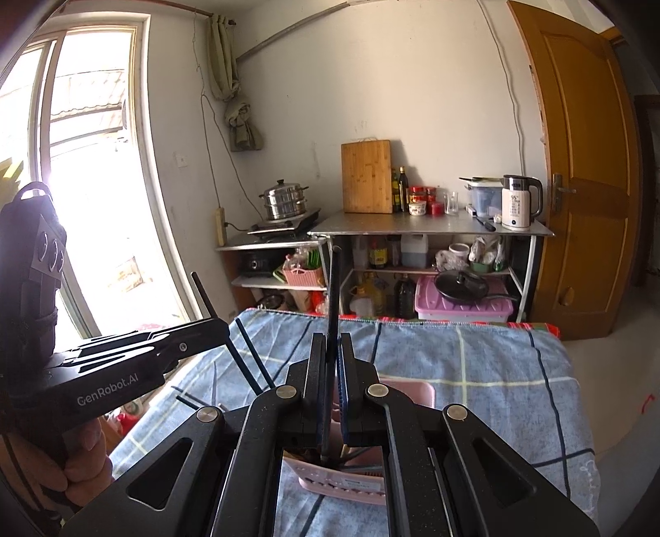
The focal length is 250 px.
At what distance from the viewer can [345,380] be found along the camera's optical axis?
0.277ft

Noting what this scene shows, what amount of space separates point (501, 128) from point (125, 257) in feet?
15.169

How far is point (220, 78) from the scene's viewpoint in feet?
3.809

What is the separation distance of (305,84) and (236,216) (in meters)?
1.008

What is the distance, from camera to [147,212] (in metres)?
1.131

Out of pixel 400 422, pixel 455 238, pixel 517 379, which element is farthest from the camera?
pixel 455 238

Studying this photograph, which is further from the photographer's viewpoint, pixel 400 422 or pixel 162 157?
pixel 162 157

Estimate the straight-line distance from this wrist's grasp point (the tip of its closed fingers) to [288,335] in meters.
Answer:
0.442

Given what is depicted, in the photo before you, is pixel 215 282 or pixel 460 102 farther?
pixel 215 282

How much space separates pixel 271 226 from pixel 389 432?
1380 mm

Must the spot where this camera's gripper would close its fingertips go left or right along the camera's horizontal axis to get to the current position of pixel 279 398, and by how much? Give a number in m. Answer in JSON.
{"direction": "left", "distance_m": 0.017}

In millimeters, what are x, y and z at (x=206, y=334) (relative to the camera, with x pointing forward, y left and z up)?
(143, 76, -35)

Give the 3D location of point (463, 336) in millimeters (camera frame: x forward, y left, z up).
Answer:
(435, -263, -115)

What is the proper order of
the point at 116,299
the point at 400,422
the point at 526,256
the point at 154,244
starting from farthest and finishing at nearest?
the point at 116,299
the point at 154,244
the point at 526,256
the point at 400,422

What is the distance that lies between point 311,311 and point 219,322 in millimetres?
1594

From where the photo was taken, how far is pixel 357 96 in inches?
49.21

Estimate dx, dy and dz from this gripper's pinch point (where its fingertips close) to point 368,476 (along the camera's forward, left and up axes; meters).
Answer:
(0.040, -0.033, -0.136)

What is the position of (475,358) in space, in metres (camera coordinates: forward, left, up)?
(0.386, -0.265, -0.145)

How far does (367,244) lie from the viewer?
1.505 m

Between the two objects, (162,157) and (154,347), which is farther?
(162,157)

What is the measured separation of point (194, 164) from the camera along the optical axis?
4.077 feet

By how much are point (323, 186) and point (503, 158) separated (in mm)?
1164

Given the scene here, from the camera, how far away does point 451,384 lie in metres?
0.354

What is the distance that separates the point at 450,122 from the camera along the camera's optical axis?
3.713 ft

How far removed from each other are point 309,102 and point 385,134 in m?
0.537

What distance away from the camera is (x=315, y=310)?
62.94 inches

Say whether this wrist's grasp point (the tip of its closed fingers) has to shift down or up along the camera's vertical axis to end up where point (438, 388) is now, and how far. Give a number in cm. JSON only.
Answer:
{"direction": "down", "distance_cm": 14.1}
